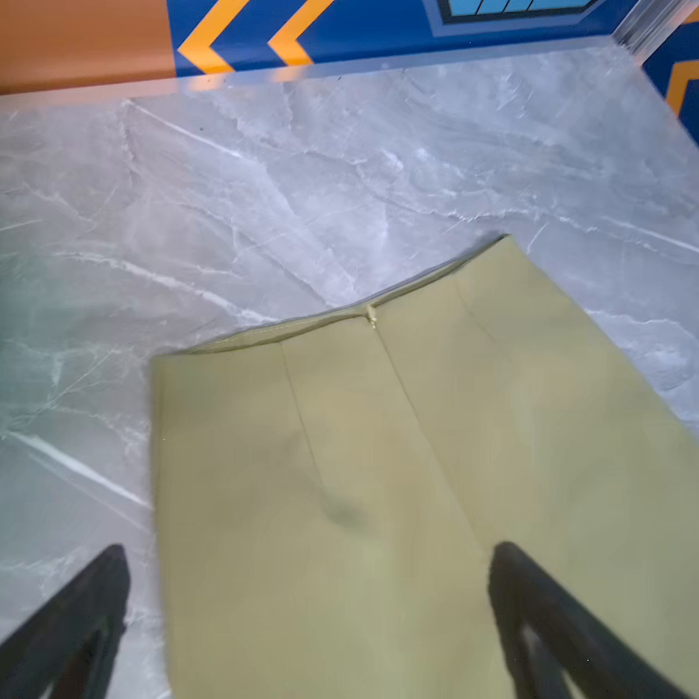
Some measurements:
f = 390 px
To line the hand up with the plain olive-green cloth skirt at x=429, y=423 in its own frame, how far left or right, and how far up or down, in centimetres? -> 8.5 to the right, 8.6 down
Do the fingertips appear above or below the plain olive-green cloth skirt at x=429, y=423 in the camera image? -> below
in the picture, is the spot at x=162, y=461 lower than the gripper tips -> no
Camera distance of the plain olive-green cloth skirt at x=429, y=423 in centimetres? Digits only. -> 27.9
